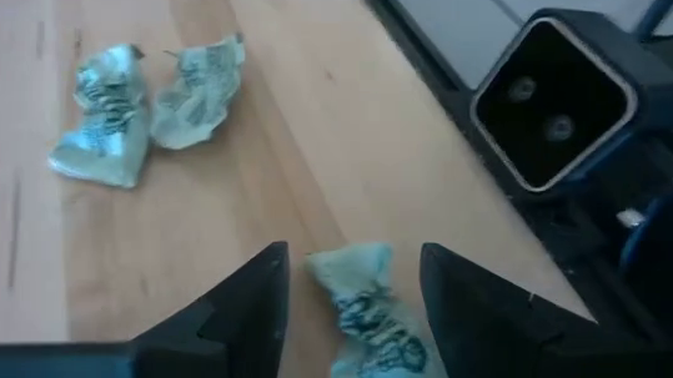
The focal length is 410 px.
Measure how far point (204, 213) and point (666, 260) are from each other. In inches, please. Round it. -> 6in
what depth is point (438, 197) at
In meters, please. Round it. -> 0.14m
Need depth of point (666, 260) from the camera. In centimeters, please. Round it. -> 13cm
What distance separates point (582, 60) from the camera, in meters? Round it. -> 0.12m
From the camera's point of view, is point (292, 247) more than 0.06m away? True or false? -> True
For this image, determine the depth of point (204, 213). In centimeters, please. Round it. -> 12cm
